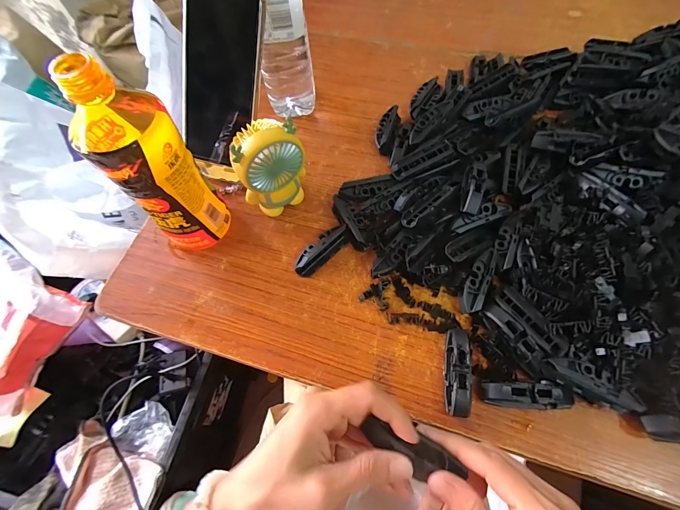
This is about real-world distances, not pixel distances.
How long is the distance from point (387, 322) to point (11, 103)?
0.78m

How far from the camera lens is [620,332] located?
0.880ft

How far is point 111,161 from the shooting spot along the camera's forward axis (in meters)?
0.24

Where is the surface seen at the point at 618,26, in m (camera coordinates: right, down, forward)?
(0.422, -0.345, 0.487)

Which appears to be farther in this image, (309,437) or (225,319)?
(225,319)

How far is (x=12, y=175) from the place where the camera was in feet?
1.75

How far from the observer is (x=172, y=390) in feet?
1.84

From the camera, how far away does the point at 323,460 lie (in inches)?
7.61

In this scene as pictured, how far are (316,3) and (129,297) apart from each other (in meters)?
0.58

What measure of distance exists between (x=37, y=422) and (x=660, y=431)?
2.978ft

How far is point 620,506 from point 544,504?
25.94 inches

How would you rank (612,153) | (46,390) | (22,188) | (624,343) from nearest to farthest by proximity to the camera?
1. (624,343)
2. (612,153)
3. (22,188)
4. (46,390)

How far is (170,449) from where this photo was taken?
54.5 cm

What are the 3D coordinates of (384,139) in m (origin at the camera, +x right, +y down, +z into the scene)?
(0.054, -0.140, 0.390)

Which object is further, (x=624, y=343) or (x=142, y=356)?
(x=142, y=356)

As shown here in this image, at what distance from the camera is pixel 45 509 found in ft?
1.64

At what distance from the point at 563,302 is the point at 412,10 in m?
0.52

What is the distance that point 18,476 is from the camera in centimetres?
59.1

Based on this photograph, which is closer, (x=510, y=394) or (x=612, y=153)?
(x=510, y=394)

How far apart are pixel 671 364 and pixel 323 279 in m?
0.30

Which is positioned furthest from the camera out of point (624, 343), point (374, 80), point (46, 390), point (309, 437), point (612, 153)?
point (46, 390)

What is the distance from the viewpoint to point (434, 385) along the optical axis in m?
0.29

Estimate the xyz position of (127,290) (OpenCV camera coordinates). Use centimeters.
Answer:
(-22.7, 3.8, 34.3)
